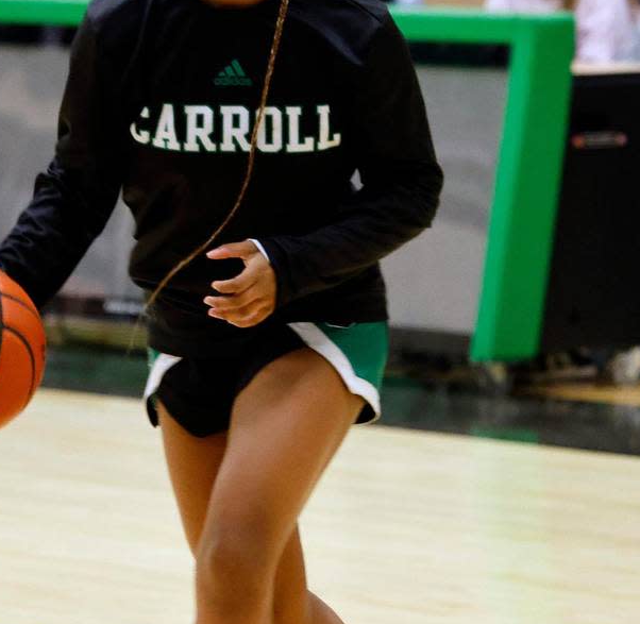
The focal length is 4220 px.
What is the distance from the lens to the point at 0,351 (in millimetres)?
6308

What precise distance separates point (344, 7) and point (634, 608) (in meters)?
3.74

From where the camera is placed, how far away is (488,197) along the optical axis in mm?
14371

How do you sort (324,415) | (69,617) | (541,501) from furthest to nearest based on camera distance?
(541,501) → (69,617) → (324,415)

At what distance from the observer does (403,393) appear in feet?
48.3

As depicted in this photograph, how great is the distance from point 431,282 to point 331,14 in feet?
27.2

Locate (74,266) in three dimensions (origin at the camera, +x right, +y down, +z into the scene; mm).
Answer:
(-380, -71, 6551)

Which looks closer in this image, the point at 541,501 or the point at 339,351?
the point at 339,351

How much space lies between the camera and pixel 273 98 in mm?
6175

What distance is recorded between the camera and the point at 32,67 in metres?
16.1

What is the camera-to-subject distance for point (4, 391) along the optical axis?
251 inches

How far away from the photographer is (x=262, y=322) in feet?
20.4

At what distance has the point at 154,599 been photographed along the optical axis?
387 inches

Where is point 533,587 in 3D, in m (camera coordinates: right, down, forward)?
(0.51, 0.66, 10.10)

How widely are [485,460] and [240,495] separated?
6836mm

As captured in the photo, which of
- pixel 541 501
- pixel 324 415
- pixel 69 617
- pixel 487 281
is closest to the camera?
pixel 324 415

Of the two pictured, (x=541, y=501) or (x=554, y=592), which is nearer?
(x=554, y=592)

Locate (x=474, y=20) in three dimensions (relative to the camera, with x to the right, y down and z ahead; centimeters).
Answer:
(53, -99, 1442)

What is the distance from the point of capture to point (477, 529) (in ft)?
36.7

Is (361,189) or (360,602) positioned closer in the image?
(361,189)

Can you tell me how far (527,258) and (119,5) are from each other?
8125 millimetres

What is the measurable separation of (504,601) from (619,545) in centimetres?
108

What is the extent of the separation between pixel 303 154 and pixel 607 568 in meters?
4.38
